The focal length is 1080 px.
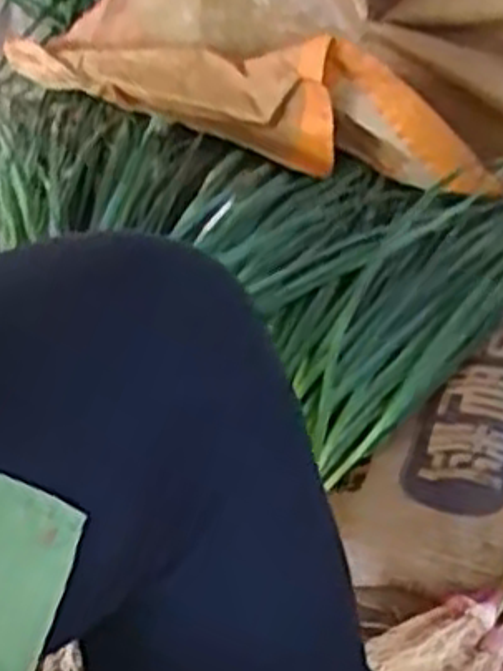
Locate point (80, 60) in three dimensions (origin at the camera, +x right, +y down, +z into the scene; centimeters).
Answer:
(-19.3, -31.1, 124.7)

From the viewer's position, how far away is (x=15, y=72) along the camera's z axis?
4.284 ft

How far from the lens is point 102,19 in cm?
134.7

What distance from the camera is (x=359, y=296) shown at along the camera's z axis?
3.023ft

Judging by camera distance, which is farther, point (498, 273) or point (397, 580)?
point (498, 273)

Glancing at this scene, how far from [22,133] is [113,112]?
0.111 m

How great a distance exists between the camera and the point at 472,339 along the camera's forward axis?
36.44 inches

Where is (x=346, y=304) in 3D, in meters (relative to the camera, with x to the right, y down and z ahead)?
(0.081, -0.026, 0.920)

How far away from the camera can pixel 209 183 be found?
1.069 metres

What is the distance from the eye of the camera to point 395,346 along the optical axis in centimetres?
90.3

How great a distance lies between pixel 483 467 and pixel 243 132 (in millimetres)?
472

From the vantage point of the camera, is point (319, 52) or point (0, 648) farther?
point (319, 52)

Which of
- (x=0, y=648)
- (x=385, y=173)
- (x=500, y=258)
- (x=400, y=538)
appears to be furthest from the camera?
(x=385, y=173)

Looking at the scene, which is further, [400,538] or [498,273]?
[498,273]

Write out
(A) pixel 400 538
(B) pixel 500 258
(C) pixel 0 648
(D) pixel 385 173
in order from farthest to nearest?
(D) pixel 385 173, (B) pixel 500 258, (A) pixel 400 538, (C) pixel 0 648

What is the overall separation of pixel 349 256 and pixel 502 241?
0.161 meters

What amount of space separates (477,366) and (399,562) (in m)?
0.217

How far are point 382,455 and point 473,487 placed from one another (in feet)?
0.257

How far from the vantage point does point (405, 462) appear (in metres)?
0.843

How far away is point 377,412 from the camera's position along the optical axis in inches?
34.17

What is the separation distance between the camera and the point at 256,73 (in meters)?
1.094

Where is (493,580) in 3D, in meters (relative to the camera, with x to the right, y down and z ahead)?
(0.171, 0.173, 0.748)

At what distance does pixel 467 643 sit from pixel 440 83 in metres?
0.617
